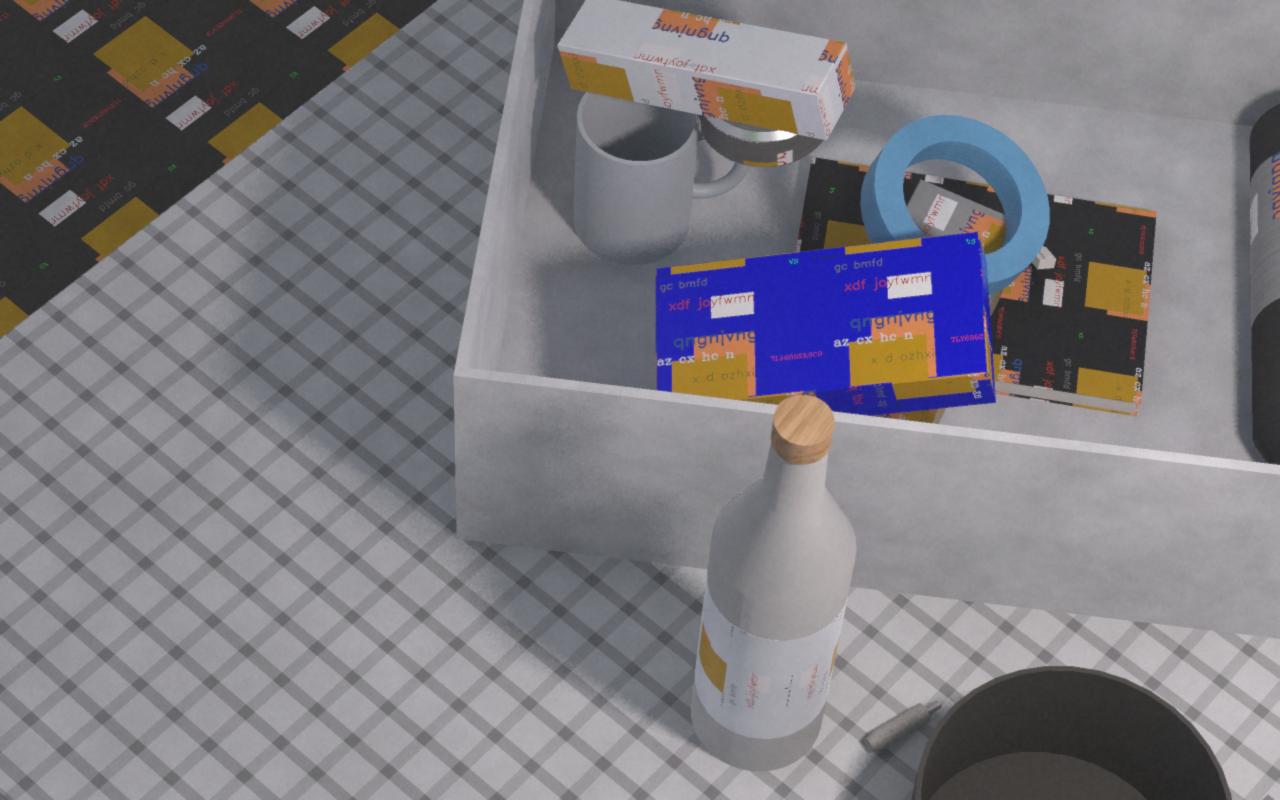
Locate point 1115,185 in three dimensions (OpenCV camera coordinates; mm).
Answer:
(313, -141, 1860)

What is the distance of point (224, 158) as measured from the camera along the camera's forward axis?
2.980 m

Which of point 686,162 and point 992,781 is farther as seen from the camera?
point 686,162

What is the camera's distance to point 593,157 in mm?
1735

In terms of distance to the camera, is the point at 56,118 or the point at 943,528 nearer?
the point at 943,528

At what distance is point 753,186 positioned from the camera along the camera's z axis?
1.846 meters

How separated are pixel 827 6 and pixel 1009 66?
0.130 metres

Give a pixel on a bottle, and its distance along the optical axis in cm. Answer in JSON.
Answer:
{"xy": [774, 601], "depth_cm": 145.4}

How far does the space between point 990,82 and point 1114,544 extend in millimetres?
407

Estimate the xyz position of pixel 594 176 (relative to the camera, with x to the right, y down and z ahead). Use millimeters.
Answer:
(-28, -138, 1748)

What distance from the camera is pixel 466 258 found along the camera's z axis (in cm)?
180.6

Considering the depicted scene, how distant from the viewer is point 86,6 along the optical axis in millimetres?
3092

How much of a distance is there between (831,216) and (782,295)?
0.201 meters

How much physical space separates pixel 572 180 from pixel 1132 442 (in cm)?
39.9

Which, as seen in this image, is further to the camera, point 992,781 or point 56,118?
point 56,118

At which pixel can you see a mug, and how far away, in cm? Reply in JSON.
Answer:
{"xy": [637, 193], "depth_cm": 174.5}

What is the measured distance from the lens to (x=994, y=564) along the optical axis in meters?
1.642

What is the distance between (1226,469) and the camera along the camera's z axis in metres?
1.536

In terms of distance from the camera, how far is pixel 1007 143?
1.705 m
